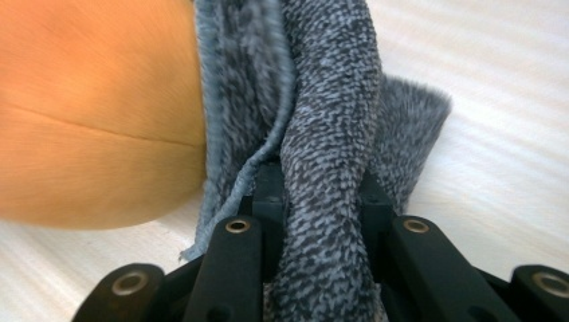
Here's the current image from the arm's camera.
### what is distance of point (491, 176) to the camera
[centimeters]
12.7 cm

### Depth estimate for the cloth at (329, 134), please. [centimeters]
7.6 cm

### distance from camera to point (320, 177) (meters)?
0.073 m

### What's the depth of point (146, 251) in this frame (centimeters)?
14.2 cm

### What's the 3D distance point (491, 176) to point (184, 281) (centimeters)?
13.1 cm

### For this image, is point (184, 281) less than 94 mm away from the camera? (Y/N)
Y

